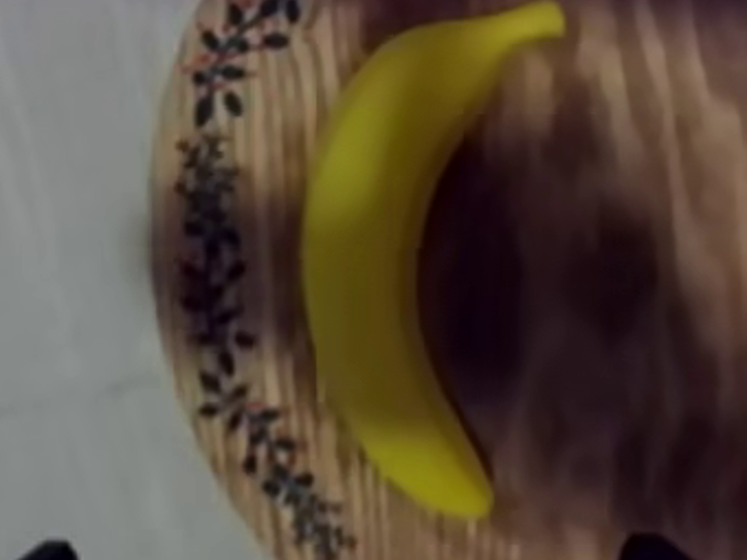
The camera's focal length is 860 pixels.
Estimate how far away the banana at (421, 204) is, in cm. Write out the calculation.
True size: about 12.9 cm
Edge pixels: (380, 476), (449, 20)
Size in the image = sqrt((449 - 380)^2 + (476 - 20)^2) = 461 px
Distance from the camera = focal length * true size / size in the image = 860 * 12.9 / 461 = 24.1 cm
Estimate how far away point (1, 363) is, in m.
0.315
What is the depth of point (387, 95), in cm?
20.8
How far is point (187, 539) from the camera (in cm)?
31.7
